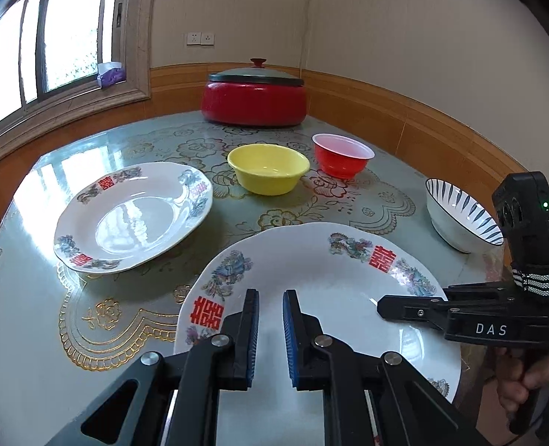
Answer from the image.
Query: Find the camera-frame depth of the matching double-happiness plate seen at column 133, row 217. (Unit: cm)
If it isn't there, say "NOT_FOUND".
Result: 24.4
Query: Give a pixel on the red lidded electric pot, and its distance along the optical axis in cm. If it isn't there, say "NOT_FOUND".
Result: column 254, row 96, 51.8 cm
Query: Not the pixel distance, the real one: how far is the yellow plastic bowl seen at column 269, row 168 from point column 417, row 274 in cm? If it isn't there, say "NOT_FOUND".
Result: 27.7
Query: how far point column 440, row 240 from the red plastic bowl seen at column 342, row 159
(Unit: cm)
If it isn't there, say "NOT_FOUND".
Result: 21.2
